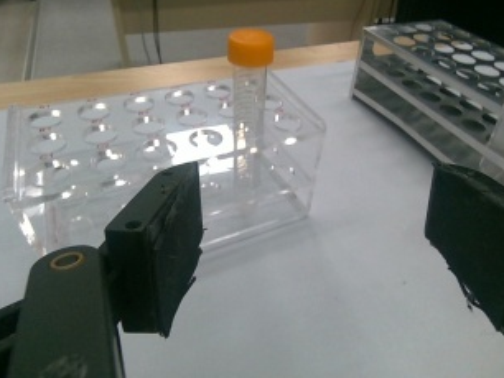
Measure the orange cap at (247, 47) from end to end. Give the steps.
True size ≈ 2.0 cm
Opposite edges: (228, 47), (272, 47)
Apparent size = 272 - 228 = 44 px
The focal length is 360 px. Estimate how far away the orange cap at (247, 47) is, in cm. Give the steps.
Depth = focal length · true size / apparent size = 360 · 2.0 / 44 = 16.4 cm
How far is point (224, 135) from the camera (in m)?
0.190
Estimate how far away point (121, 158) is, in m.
0.170
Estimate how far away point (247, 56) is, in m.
0.157
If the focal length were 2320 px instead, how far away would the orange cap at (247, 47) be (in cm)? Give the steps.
Depth = focal length · true size / apparent size = 2320 · 2.0 / 44 = 105.5 cm
